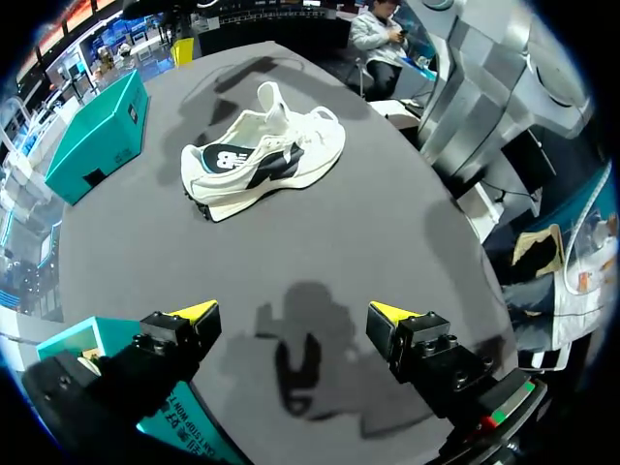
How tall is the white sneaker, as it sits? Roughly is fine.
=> 152 millimetres
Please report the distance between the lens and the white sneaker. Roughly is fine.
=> 263 millimetres
